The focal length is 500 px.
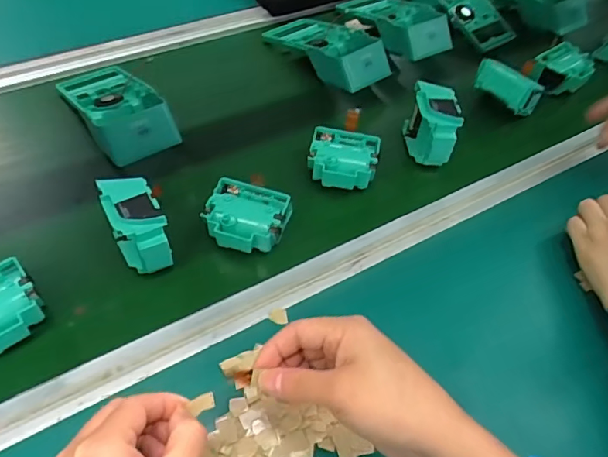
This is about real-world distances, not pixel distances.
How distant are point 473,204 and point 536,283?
102 millimetres

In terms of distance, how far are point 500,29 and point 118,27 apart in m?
0.631

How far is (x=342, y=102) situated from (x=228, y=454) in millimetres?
442

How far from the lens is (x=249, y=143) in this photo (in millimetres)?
591

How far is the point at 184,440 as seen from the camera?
0.292 meters

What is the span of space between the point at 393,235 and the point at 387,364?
0.759ft

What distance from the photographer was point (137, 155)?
0.539m

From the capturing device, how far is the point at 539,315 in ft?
1.597

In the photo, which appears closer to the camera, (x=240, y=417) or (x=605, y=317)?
(x=240, y=417)

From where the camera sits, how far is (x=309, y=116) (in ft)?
2.052

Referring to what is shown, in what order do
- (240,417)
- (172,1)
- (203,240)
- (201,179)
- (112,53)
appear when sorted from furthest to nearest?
(172,1), (112,53), (201,179), (203,240), (240,417)

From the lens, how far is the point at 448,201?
21.22 inches

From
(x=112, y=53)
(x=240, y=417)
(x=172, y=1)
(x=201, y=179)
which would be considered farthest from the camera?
(x=172, y=1)

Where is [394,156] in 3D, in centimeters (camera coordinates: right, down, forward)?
(10.7, -8.5, 59.3)

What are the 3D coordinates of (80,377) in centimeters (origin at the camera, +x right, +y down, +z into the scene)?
(-18.3, 12.2, 41.2)

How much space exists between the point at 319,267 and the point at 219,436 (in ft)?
0.596

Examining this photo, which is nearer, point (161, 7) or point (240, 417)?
point (240, 417)

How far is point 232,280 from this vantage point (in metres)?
0.482

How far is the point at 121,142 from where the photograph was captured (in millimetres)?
534

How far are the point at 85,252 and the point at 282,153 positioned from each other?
0.235 m

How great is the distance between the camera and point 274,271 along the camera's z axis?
49.1cm

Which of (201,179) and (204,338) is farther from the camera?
(201,179)

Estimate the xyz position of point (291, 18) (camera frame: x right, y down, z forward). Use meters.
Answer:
(-0.019, -0.320, 0.763)
